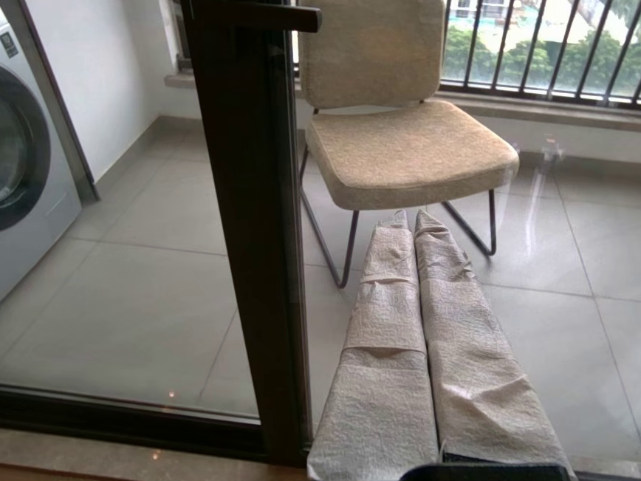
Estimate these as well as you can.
Tell me how far it is between the door at column 252, row 227 and the surface at column 49, row 46. I need it in m.
approximately 1.42 meters
So which is further, the door at column 252, row 227 or the surface at column 210, row 304?
the surface at column 210, row 304
Say which is more distant from the camera: the surface at column 186, row 199 or the surface at column 49, row 46.
the surface at column 186, row 199
How far back from the lens is the surface at column 625, row 182, in m?
approximately 2.00 meters
How far off is the surface at column 594, row 114 from whoever took this picture, in m?
approximately 1.98 meters
What's the depth to the surface at column 484, row 66, in m?
approximately 2.08 meters
What's the distance from my viewpoint to the surface at column 640, row 164, in m?
approximately 2.05 meters
